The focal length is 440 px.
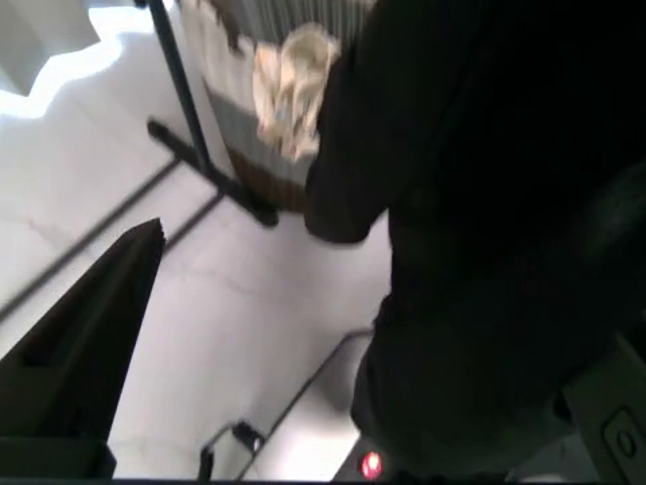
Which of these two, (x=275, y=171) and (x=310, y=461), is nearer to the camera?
(x=310, y=461)

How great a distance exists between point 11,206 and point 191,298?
477 millimetres

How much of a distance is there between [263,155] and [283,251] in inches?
9.64

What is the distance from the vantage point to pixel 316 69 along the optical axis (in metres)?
0.530

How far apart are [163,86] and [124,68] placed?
0.403 feet

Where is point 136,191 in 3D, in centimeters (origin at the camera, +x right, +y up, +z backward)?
(-43.0, 11.7, -99.5)

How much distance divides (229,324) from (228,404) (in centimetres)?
15.7

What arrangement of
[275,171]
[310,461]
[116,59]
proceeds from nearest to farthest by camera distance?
[310,461] → [275,171] → [116,59]

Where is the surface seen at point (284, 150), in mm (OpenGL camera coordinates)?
(-55, 134, -639)

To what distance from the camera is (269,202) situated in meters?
0.980

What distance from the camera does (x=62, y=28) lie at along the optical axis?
1043 mm

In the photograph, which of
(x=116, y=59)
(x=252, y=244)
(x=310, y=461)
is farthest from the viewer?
(x=116, y=59)

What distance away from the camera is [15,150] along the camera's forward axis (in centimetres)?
100.4

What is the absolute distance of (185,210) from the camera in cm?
98.8

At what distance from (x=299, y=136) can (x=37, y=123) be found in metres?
0.812

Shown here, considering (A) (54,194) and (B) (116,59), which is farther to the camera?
(B) (116,59)

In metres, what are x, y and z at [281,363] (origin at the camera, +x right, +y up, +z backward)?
(-0.081, -0.238, -0.866)

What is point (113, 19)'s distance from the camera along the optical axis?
115.0 centimetres

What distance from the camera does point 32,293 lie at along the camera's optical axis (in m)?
0.872

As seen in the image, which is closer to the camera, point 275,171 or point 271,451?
point 271,451

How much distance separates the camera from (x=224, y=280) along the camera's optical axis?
36.50 inches

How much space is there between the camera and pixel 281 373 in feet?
2.810

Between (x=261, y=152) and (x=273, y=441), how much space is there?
480 millimetres
